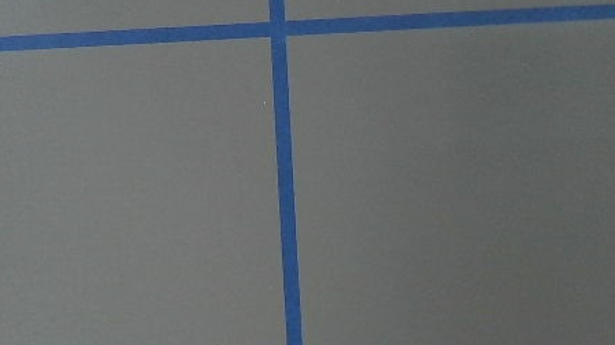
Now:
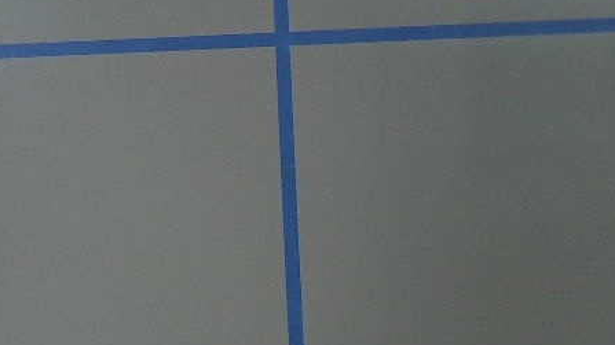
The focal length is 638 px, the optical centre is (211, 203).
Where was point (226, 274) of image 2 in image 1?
[221, 277]
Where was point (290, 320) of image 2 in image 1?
[289, 324]
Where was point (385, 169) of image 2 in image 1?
[387, 166]
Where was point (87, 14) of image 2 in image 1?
[71, 4]
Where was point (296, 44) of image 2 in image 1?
[292, 34]
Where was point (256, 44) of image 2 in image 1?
[251, 35]
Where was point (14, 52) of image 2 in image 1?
out of view
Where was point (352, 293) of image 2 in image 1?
[353, 295]
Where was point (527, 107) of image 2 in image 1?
[535, 99]
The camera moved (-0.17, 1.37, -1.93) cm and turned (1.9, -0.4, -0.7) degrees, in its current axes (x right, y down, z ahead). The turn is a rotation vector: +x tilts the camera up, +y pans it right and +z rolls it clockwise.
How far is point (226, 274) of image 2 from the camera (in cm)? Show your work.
Match in image 1: (221, 277)
Lens distortion: small
With the camera's turn undone = (221, 277) rotated by (-1.9, 0.4, 0.7) degrees = (224, 299)
Parallax in y = 299 - 274 = 25 px
Pixels from centre = 299 - 203 = 96 px
Depth = (focal length * move down - pixels from centre * move ahead) / parallax = (638 * 1.37 - 96 * (-1.93)) / 25 = (874.06 - (-185.28)) / 25 = 1059.34 / 25 = 42.4 cm
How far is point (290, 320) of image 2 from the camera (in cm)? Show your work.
Match in image 1: (289, 324)
Lens distortion: small
With the camera's turn undone = (289, 324) rotated by (-1.9, 0.4, 0.7) degrees = (292, 347)
Parallax in y = 347 - 320 = 27 px
Pixels from centre = 347 - 203 = 144 px
Depth = (focal length * move down - pixels from centre * move ahead) / parallax = (638 * 1.37 - 144 * (-1.93)) / 27 = (874.06 - (-277.92)) / 27 = 1151.98 / 27 = 42.7 cm
